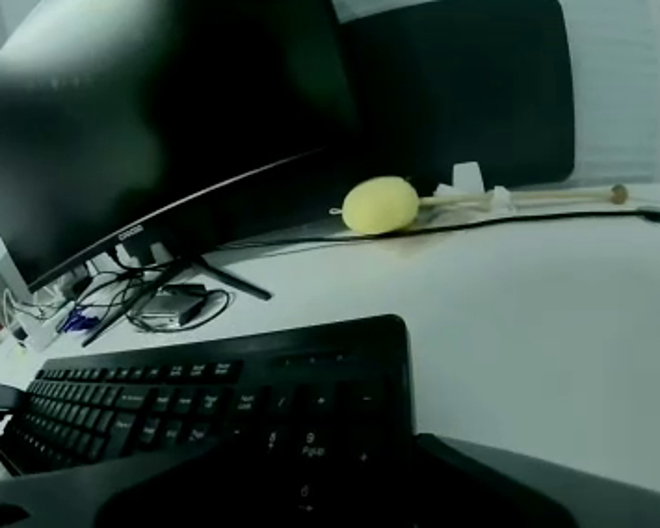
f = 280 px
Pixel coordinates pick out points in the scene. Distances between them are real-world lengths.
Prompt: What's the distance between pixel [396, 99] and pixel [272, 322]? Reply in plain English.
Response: It comes to 29.5 centimeters.

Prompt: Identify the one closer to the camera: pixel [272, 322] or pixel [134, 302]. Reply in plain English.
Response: That would be pixel [272, 322].

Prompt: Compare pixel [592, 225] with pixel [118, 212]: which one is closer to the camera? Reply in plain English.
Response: Pixel [592, 225] is nearer.

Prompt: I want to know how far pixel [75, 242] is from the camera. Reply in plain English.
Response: 32.4 centimeters, roughly.

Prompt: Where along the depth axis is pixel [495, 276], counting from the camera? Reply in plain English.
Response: Approximately 21.7 centimeters.

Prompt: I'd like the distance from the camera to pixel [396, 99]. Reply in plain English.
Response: 31.9 centimeters from the camera.

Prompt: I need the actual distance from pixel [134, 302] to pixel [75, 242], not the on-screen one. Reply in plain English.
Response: The distance is about 12.4 centimeters.

